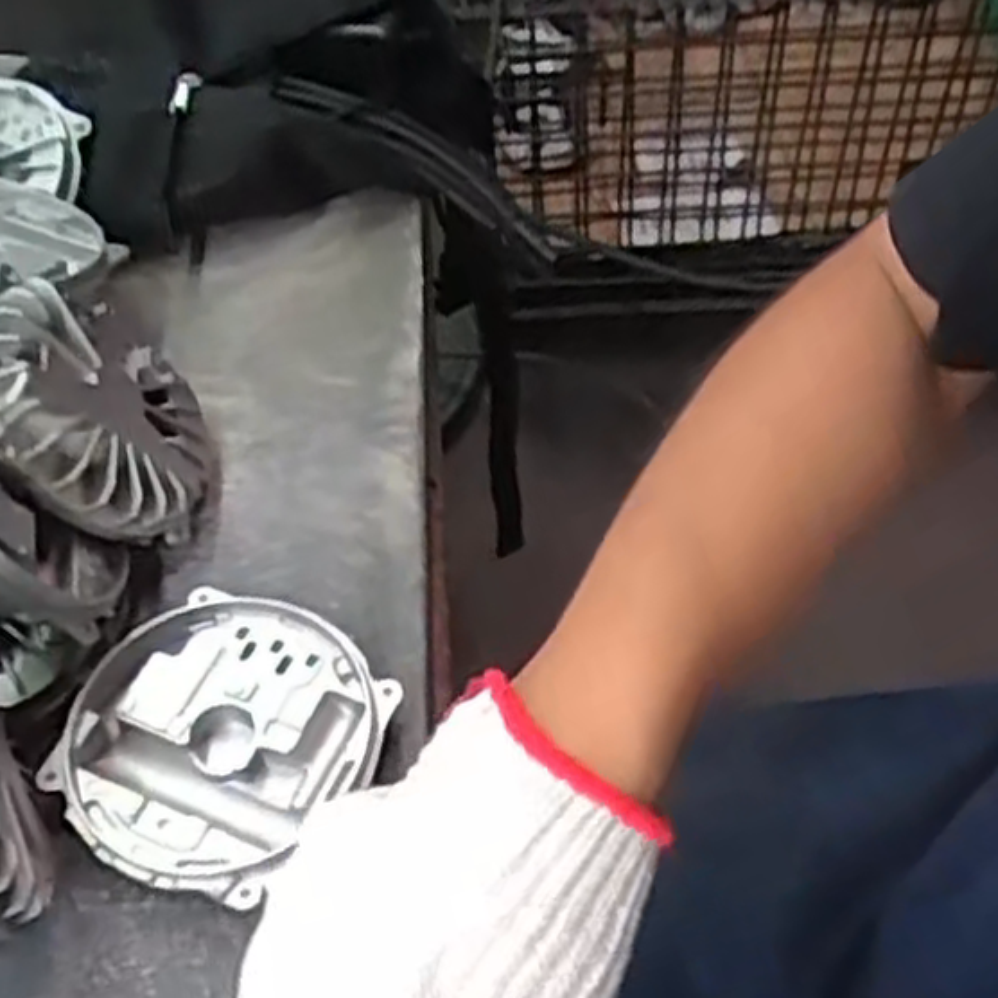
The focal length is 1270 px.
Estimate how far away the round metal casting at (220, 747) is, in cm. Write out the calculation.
Edge pixels: (329, 620), (103, 864)
True span: about 11.9 cm
Span in pixels = sqrt((329 - 103)^2 + (864 - 620)^2) = 333 px
Depth = focal length * true span / span in pixels = 1270 * 11.9 / 333 = 45.4 cm
